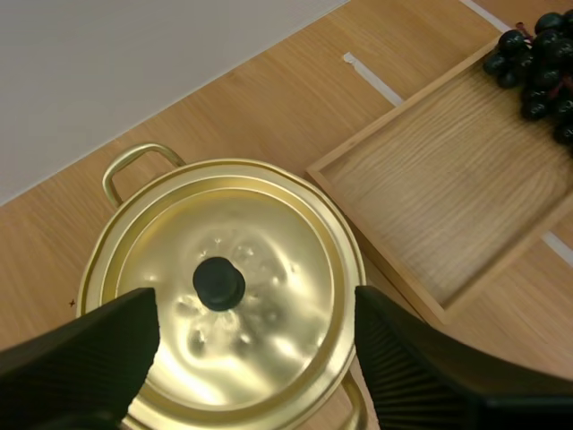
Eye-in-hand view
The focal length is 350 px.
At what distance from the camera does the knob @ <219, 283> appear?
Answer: 181 mm.
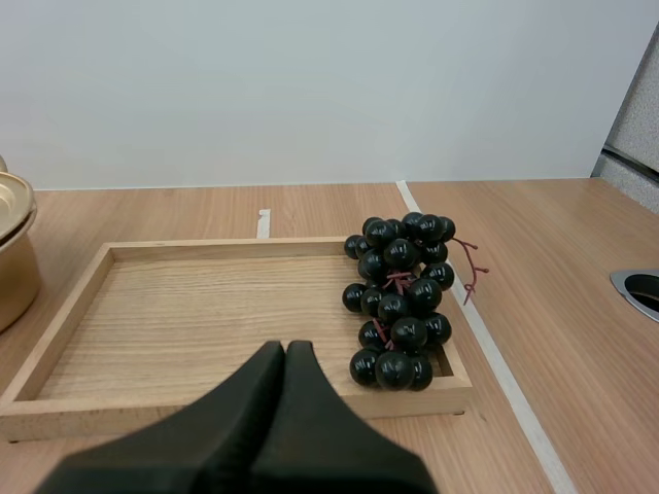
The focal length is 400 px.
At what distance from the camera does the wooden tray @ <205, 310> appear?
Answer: 299 mm.
